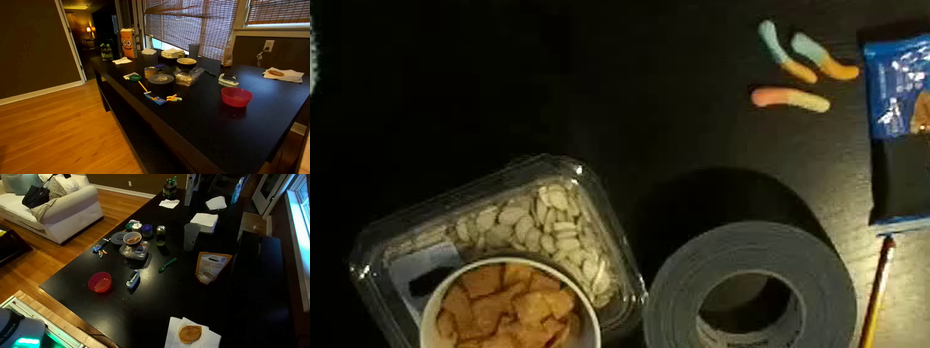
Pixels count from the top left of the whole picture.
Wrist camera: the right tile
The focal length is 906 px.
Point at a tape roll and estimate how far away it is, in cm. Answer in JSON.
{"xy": [686, 317], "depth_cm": 66.9}
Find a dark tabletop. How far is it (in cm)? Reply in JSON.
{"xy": [576, 46], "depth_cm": 61.6}
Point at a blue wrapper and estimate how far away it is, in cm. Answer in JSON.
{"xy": [902, 91], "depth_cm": 62.0}
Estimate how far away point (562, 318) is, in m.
0.59
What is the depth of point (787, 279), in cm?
65.0
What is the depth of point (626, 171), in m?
0.65
